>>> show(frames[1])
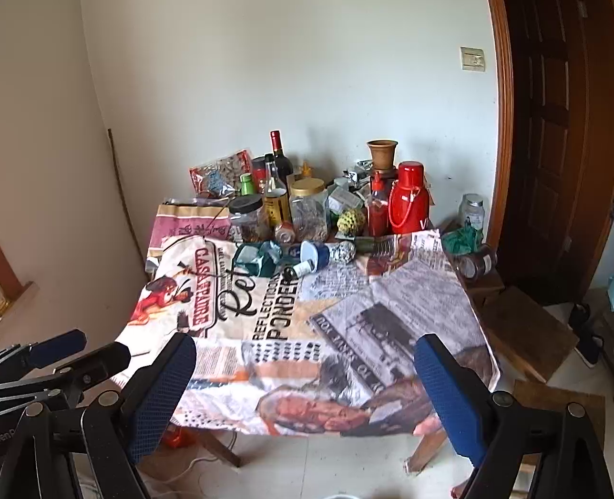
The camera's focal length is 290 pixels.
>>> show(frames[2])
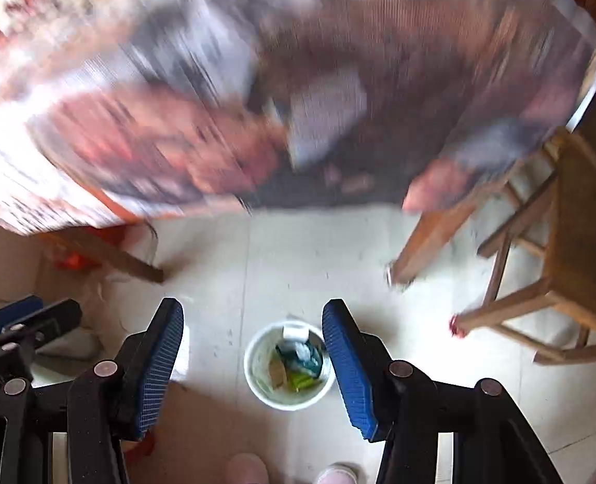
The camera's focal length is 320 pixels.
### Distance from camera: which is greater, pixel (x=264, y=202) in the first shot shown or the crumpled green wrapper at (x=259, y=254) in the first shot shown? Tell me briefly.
Pixel (x=264, y=202) in the first shot shown is the more distant one.

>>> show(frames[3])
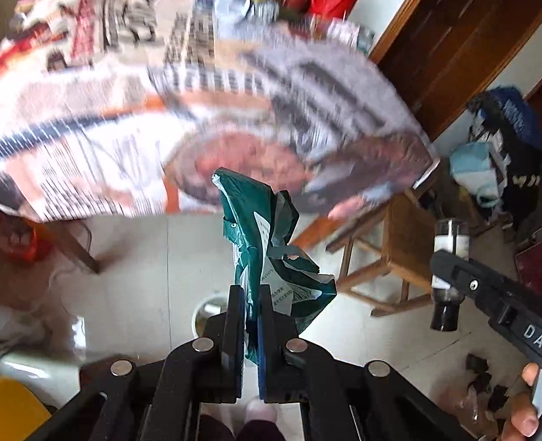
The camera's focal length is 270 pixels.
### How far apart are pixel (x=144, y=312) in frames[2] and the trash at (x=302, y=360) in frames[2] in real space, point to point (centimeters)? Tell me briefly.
47.5 centimeters or so.

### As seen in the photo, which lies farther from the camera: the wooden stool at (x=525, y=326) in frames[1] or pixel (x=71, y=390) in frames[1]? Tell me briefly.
Probably the wooden stool at (x=525, y=326) in frames[1].

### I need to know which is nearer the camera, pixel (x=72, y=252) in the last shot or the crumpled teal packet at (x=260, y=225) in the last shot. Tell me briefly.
Going with the crumpled teal packet at (x=260, y=225) in the last shot.

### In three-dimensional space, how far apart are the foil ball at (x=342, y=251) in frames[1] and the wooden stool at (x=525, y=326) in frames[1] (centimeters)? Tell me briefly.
Looks like 64.3 centimeters.

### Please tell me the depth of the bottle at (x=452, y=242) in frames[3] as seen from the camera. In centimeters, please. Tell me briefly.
Roughly 14.7 centimeters from the viewpoint.

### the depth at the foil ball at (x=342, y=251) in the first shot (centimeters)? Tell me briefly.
Estimated at 66.5 centimeters.

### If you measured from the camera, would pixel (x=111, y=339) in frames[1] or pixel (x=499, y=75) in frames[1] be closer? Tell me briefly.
Pixel (x=499, y=75) in frames[1] is closer.

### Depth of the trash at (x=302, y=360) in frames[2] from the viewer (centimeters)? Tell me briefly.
Looks like 66.2 centimeters.

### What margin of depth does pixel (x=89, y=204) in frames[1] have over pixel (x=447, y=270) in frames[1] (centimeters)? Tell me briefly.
Something like 27.7 centimeters.

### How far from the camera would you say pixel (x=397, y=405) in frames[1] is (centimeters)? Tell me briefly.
Around 40.2 centimeters.

